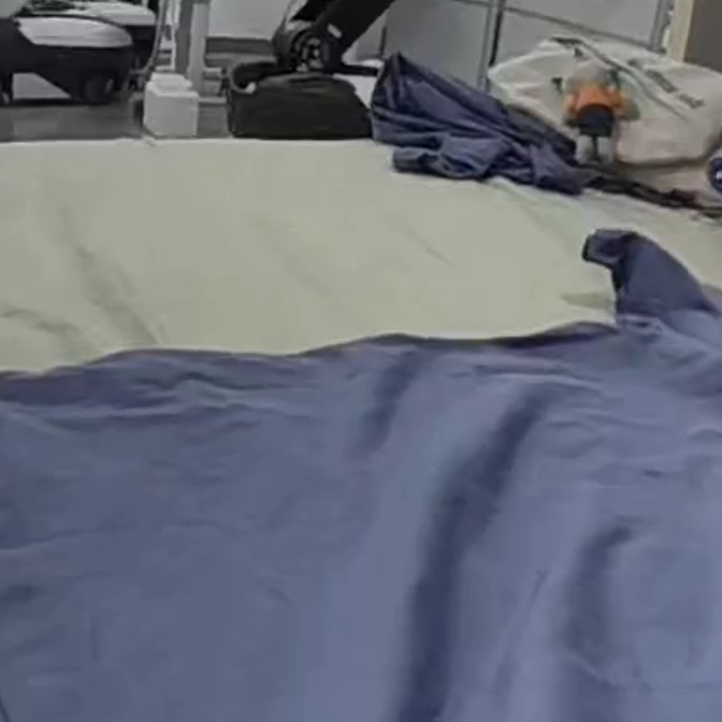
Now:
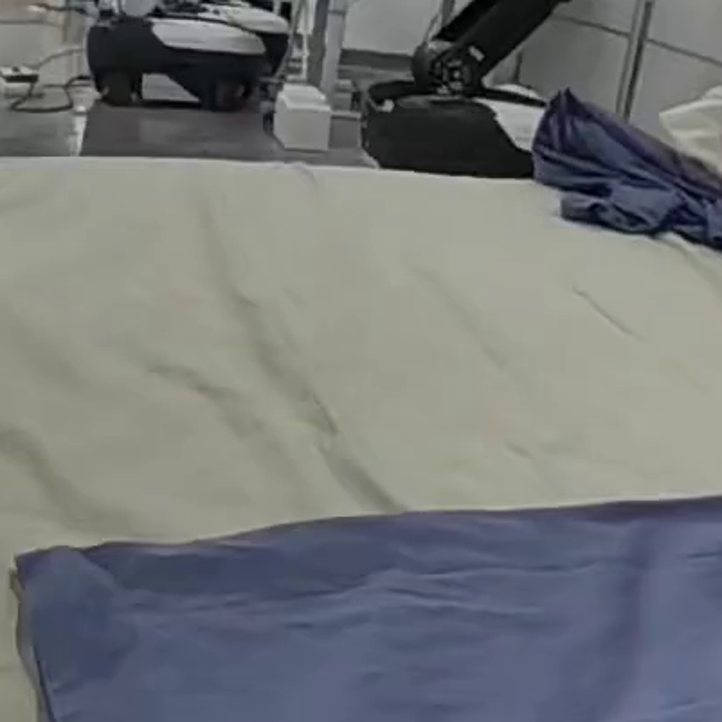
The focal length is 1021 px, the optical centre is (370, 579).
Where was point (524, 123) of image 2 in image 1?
[369, 89]
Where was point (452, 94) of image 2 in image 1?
[312, 72]
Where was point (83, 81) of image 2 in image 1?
out of view
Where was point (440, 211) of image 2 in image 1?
[277, 170]
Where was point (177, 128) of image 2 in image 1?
[48, 123]
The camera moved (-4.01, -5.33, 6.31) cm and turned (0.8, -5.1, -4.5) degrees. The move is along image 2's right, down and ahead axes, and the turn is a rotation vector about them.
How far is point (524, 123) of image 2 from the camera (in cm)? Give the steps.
In image 1: (369, 89)
Lens distortion: too large to triangulate
Depth ≈ 254.4 cm
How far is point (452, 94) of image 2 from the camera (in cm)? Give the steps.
In image 1: (312, 72)
Lens distortion: too large to triangulate
Depth ≈ 260.4 cm
